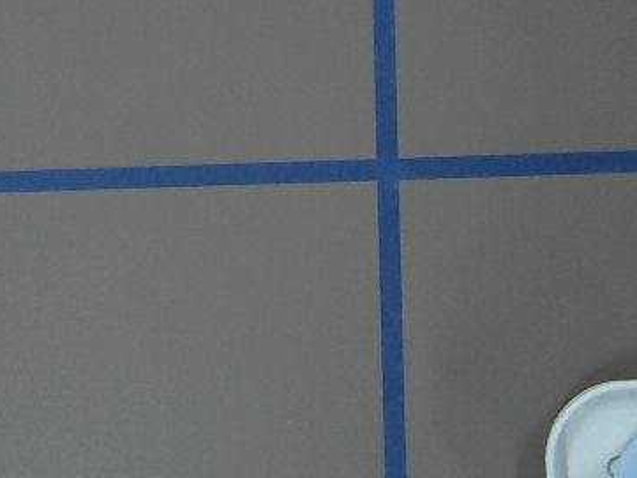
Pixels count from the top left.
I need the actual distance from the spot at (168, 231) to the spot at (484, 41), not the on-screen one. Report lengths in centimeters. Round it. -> 17 cm.
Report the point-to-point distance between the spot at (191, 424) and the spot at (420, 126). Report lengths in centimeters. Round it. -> 17 cm.
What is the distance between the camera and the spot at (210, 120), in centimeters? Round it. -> 37 cm.
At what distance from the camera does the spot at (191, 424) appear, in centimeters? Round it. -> 38 cm.
